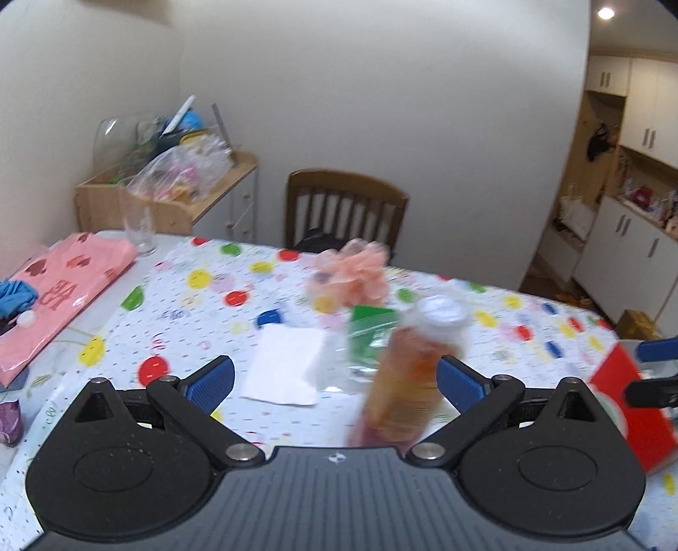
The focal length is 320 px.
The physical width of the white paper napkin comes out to 0.08 m.
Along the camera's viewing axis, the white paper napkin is 0.36 m out.
